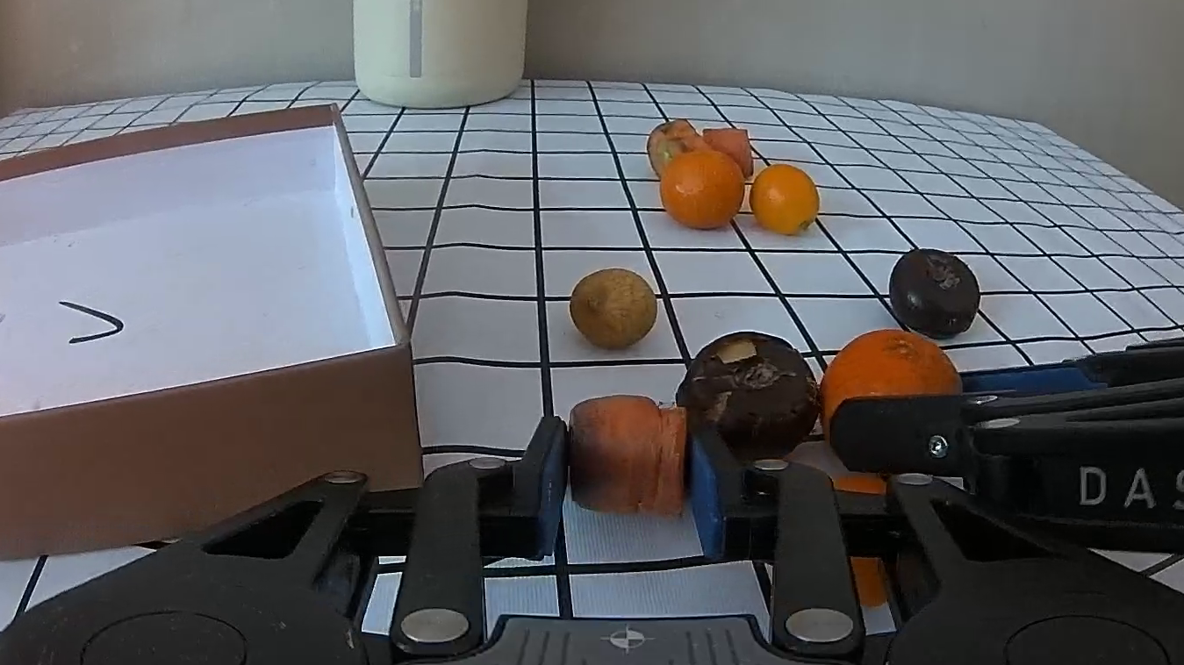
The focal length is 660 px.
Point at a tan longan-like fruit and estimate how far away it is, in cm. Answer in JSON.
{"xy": [613, 307], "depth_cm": 21.3}
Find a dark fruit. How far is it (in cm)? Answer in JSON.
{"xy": [749, 393], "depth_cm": 17.0}
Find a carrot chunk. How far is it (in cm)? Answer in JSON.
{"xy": [627, 452], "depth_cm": 13.5}
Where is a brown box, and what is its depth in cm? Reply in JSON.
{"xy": [190, 419], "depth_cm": 11.7}
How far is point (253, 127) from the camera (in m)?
0.28
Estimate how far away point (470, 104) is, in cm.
45.9
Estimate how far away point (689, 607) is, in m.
0.14
